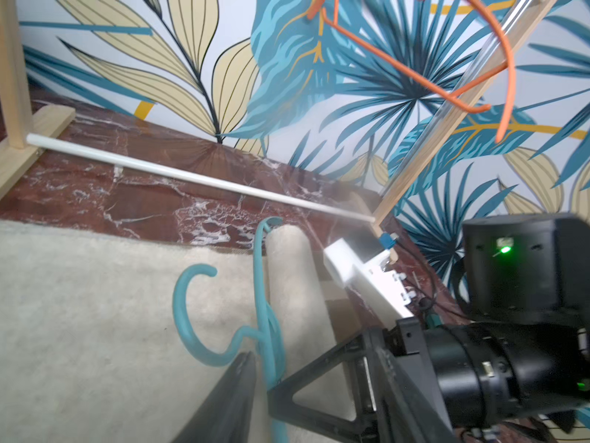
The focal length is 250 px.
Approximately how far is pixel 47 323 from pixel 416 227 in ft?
2.492

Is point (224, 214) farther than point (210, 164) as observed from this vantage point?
No

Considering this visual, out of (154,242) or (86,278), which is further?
(154,242)

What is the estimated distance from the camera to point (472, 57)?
0.594m

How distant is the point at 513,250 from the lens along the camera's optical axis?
5.62 inches

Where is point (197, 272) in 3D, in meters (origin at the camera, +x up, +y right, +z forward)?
(-0.052, -0.105, 0.279)

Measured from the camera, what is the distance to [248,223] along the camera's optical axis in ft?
1.368

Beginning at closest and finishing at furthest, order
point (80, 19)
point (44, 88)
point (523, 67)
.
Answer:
point (80, 19)
point (44, 88)
point (523, 67)

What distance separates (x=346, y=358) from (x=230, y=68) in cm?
50.8

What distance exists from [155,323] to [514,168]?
0.702 meters

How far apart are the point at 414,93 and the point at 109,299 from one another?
720mm

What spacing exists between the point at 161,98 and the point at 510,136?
0.744 m

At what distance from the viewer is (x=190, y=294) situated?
10.14 inches

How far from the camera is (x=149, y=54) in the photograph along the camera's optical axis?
17.39 inches

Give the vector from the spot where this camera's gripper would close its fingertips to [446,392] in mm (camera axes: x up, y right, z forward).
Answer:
(-46, 84, 47)

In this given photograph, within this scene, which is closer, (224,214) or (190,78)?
(224,214)

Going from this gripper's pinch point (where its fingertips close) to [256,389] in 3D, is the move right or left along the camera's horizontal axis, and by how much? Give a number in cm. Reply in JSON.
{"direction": "left", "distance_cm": 4.1}

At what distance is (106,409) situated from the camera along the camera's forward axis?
179mm

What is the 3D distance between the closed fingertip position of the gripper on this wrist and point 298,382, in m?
0.095

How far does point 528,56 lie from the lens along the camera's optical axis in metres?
0.517

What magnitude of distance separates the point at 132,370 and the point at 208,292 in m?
0.085

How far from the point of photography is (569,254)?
0.132m

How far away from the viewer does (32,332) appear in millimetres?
193

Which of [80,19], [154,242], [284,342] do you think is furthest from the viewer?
[80,19]

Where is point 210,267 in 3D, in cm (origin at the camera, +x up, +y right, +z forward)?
(-4.9, -9.5, 28.9)

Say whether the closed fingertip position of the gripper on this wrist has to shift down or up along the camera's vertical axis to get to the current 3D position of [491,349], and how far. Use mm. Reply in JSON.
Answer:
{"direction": "down", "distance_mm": 28}

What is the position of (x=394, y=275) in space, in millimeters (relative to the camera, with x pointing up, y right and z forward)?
(-40, 80, 192)
